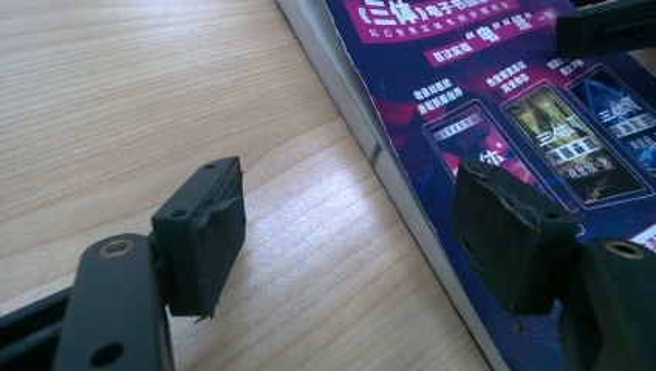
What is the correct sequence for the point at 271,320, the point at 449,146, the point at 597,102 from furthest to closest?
the point at 597,102 > the point at 449,146 > the point at 271,320

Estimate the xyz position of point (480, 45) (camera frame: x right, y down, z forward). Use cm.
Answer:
(8.0, -7.4, 17.5)

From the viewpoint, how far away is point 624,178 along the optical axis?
0.146m

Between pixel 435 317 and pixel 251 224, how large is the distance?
71 millimetres

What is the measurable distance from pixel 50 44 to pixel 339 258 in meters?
0.152

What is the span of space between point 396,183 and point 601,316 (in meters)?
0.076

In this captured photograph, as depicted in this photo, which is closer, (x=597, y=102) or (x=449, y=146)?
(x=449, y=146)

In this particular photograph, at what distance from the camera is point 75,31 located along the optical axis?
5.82 inches

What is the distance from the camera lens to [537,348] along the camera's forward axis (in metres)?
0.103

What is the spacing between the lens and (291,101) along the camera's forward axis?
149 millimetres

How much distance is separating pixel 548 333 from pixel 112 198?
14.5 centimetres

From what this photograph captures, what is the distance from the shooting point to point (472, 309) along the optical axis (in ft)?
0.360

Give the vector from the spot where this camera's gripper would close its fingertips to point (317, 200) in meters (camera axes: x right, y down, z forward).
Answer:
(-0.009, 0.010, 0.021)

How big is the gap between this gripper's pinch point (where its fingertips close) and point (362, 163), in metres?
0.034

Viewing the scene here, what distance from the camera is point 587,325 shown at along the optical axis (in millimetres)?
64

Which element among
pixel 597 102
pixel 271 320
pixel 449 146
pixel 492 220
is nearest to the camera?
pixel 492 220

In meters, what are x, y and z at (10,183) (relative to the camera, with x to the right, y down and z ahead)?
(-0.107, -0.001, 0.113)

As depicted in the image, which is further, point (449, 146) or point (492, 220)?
point (449, 146)

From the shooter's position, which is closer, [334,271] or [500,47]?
[334,271]

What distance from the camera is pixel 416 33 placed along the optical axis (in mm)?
168

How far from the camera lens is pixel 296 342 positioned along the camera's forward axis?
0.104 m

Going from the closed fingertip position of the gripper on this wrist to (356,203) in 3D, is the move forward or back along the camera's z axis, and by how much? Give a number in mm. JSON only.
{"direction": "forward", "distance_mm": 23}

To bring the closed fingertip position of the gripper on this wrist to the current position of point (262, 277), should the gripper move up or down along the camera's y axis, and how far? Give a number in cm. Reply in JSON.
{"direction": "down", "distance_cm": 3.5}

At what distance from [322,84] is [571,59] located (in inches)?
5.37

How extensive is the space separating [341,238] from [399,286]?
0.026 meters

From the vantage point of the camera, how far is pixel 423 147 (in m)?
0.130

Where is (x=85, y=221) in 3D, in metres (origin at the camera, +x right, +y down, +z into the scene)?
(-0.081, 0.012, 0.111)
